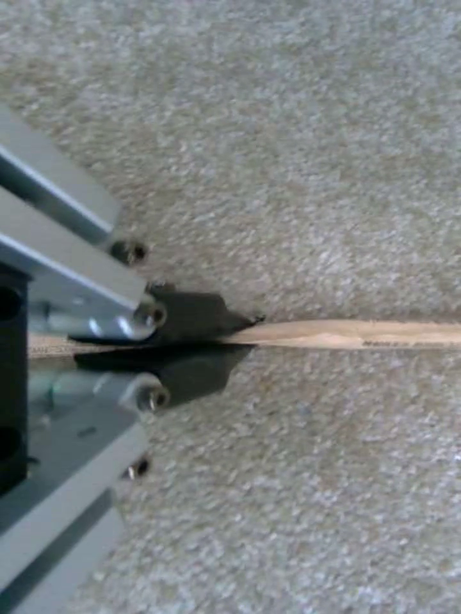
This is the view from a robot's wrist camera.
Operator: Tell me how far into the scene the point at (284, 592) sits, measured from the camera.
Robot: Approximately 0.118 meters
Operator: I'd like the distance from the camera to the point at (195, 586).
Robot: Approximately 0.112 meters
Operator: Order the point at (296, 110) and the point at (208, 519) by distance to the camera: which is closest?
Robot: The point at (208, 519)
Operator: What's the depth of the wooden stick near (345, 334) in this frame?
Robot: Approximately 0.128 meters
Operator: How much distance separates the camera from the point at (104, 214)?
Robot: Approximately 0.075 meters
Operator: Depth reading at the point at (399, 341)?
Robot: Approximately 0.132 meters
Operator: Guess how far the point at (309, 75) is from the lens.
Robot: Approximately 0.147 meters
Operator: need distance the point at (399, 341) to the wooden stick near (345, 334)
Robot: Approximately 0.019 meters
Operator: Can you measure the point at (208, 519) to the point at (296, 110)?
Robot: Approximately 0.176 meters
